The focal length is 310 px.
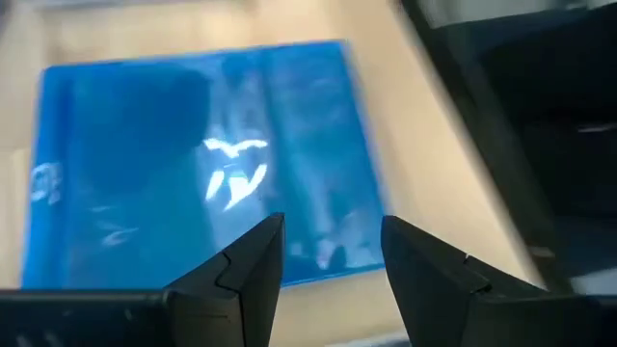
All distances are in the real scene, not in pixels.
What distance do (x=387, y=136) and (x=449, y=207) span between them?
5.3 centimetres

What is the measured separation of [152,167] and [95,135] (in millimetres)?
37

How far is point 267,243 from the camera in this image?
80 mm

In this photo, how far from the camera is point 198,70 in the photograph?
0.605 ft

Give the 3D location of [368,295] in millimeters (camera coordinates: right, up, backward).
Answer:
(29, -59, -155)

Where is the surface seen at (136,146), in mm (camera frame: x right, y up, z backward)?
(-94, 16, -167)

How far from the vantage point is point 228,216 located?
0.160 meters

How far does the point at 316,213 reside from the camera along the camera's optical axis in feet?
0.541

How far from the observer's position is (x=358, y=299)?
154 mm

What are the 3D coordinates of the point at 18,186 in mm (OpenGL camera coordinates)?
(-149, -5, -157)

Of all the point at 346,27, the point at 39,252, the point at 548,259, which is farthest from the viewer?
the point at 346,27

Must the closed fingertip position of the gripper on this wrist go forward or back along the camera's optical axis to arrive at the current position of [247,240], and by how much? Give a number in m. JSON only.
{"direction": "back", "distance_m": 0.028}

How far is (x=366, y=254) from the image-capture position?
0.527 feet

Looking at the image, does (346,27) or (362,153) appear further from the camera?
(346,27)

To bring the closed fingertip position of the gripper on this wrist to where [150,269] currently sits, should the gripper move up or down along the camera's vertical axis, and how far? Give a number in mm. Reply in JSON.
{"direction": "down", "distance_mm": 25}

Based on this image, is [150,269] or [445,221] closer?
[150,269]

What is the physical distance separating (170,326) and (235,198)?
13.1 cm

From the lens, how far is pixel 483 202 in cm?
17.6

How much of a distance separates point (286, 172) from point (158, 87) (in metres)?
0.090

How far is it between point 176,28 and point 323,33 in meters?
0.093

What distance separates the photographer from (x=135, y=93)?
0.578 feet

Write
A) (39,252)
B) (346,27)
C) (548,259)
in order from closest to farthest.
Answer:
1. (39,252)
2. (548,259)
3. (346,27)

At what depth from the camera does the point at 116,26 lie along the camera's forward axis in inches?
7.54

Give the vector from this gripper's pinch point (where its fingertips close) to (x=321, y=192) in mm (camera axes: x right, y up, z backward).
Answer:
(-4, 11, -59)

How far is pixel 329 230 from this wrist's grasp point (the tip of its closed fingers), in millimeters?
54

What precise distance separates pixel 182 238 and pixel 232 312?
11.4cm
